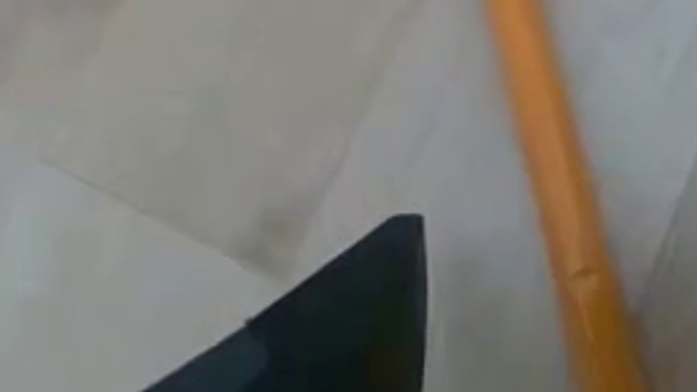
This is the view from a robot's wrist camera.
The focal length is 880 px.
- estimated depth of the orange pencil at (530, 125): 11 cm
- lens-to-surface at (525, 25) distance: 12 cm
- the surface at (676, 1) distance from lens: 11 cm
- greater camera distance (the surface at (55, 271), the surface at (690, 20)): the surface at (55, 271)
